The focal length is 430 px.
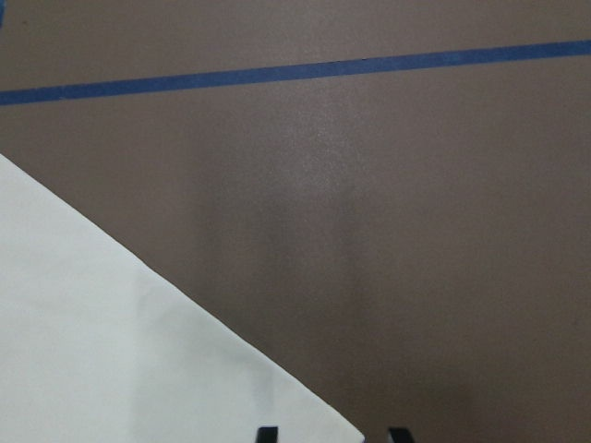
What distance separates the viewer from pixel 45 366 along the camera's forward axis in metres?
0.198

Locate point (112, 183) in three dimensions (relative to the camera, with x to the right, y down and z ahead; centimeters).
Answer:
(-9.9, -2.0, 22.9)

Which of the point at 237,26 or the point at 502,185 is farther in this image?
the point at 237,26

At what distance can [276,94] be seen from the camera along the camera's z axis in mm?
243

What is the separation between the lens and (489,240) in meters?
0.209

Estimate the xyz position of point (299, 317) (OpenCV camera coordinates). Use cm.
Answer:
(0.1, 4.6, 20.1)

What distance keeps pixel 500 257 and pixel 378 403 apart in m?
0.091

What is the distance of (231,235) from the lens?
8.51 inches

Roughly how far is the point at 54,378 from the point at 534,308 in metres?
0.224

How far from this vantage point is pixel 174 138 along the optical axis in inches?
9.32

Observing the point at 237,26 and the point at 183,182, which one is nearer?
the point at 183,182

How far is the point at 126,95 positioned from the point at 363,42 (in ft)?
0.467

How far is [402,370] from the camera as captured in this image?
191 millimetres

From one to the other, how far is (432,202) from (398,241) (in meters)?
0.028

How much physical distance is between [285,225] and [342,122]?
67 mm

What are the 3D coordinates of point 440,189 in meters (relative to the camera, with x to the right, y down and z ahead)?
(0.073, -0.016, 0.219)

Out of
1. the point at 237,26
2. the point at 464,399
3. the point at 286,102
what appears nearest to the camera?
the point at 464,399

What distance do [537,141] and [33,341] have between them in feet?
0.893

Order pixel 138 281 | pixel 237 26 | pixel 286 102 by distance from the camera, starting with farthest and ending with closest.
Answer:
pixel 237 26 → pixel 286 102 → pixel 138 281

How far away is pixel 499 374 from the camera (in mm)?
188

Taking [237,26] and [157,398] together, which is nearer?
[157,398]

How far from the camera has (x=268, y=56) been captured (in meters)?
0.252

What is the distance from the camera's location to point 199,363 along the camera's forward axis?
196 millimetres
